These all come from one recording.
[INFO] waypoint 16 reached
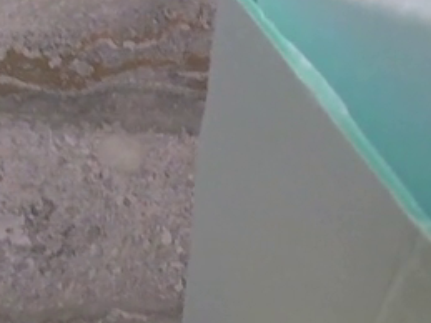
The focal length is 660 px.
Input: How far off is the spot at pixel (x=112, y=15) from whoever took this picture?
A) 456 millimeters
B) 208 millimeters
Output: B
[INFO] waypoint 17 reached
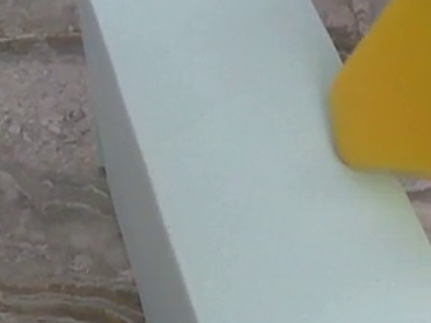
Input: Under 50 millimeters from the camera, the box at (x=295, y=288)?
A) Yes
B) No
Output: B
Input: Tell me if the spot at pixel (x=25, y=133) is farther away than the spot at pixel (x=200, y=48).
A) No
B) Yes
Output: B
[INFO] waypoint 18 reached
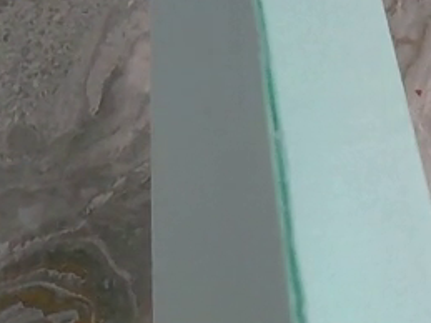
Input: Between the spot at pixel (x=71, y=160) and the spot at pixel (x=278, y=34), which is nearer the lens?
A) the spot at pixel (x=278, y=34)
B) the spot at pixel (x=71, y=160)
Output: A
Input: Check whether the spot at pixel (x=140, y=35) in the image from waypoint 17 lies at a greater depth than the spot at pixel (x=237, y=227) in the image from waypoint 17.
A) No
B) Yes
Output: B
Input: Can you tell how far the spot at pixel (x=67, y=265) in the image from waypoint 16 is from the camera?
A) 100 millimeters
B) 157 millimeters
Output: B
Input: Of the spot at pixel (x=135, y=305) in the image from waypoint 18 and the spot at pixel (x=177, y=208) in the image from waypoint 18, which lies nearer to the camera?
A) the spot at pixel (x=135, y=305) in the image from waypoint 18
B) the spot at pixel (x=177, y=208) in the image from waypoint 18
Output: B
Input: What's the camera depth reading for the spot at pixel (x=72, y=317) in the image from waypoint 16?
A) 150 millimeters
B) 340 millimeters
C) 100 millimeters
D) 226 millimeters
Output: A
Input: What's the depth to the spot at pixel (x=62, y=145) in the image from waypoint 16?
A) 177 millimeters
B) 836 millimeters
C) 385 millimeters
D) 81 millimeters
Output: A
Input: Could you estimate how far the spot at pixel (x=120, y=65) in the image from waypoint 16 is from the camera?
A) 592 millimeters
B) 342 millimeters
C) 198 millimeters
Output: C
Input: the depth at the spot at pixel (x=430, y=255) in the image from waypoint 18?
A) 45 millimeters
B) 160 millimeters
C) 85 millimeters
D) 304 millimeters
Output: C
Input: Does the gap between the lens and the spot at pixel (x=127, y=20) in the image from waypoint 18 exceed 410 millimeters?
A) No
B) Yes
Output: A
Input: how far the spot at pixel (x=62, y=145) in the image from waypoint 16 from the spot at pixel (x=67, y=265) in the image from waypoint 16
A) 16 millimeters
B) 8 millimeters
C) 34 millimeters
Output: C
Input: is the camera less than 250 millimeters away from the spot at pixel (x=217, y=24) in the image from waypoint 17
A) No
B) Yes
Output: B
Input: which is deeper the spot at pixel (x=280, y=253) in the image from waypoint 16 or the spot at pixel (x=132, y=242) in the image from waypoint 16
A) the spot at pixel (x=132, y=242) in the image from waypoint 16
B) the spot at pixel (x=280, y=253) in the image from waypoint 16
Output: A
